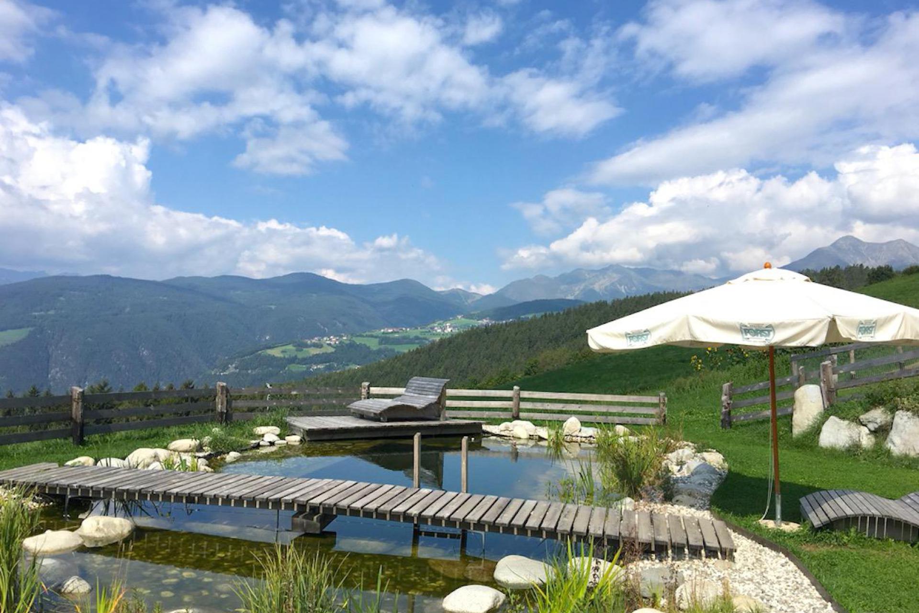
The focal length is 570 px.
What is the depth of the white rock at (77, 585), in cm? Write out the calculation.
Edge pixels: (60, 585), (91, 587)
True size ≈ 29.2 cm
Apparent size = √((91 - 60)² + (587 - 585)²) = 31 px
Distance from the camera = focal length × true size / apparent size = 570 × 29.2 / 31 = 536.9 cm
